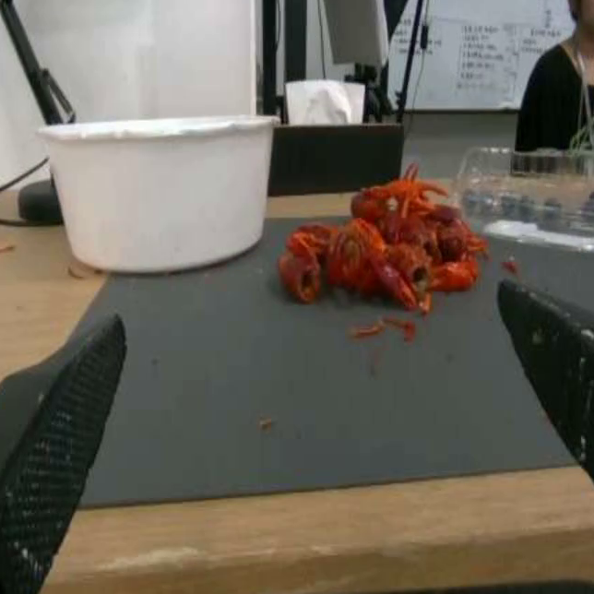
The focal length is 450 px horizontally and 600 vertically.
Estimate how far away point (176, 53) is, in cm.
68.8
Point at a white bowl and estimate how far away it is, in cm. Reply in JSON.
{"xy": [159, 194], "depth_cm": 35.3}
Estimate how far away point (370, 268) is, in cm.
32.3
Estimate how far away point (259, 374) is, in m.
0.25
